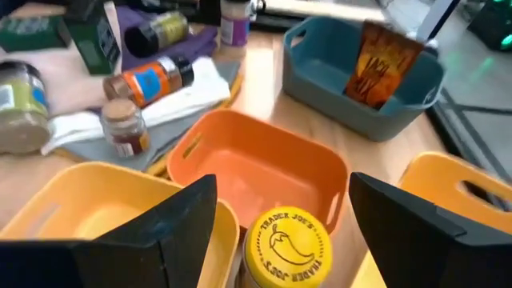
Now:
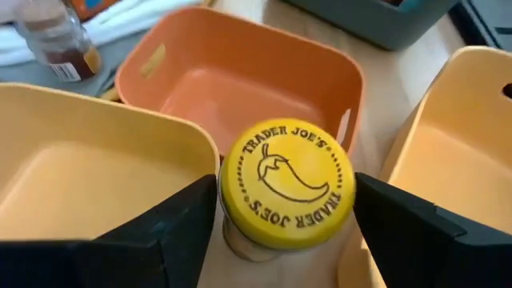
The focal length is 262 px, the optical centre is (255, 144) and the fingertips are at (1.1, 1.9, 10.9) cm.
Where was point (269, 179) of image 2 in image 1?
[276, 247]
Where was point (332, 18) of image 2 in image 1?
[329, 113]
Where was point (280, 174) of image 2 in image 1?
[283, 245]
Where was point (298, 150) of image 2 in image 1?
[295, 229]
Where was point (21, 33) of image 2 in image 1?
[102, 123]
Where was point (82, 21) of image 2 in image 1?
[140, 108]
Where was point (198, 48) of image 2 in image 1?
[224, 135]
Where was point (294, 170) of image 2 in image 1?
[292, 243]
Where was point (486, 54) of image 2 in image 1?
[439, 159]
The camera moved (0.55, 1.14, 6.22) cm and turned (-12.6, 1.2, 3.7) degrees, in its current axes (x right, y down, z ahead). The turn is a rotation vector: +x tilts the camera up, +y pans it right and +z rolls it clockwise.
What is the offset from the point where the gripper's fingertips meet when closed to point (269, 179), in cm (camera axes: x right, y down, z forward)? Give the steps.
Same point in image 1: (276, 247)
Lens distortion: small
With the camera's turn undone = (276, 247) rotated by (12.6, -1.2, -3.7) degrees = (274, 184)
Disparity in x = 274 - 269 = 5 px, too small to triangulate
Depth ≈ 9.0 cm
Right of the camera = (x - centre x) × depth / focal length = (269 - 255) × 9.0 / 262 = 0.5 cm
Down from the camera = (y - centre y) × depth / focal length = (179 - 144) × 9.0 / 262 = 1.2 cm
From the fingertips = (right, down, depth) - fingertips = (0.5, 1.2, 9.0) - (1.1, 1.9, 10.9) = (-0.6, -0.7, -1.9) cm
Between the fingers? maybe
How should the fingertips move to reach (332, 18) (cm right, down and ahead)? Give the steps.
Same point in image 1: (329, 113)
Lens distortion: small
With the camera's turn undone = (329, 113) rotated by (12.6, -1.2, -3.7) degrees = (323, 48)
Disparity in y = 48 - 18 = 30 px
Pixels from centre = 48 - 144 = -96 px
Depth = (focal length × move down - pixels from centre × move ahead) / disparity = (262 × 1.14 - (-96) × 6.22) / 30 = (298.68 - (-597.12)) / 30 = 895.8 / 30 = 29.9 cm
Right of the camera ≈ 8.9 cm
Down from the camera ≈ -14.6 cm
From the fingertips = (right, down, depth) - fingertips = (8.9, -14.6, 29.9) - (1.1, 1.9, 10.9) = (7.8, -16.5, 19.0) cm
Between the fingers? no
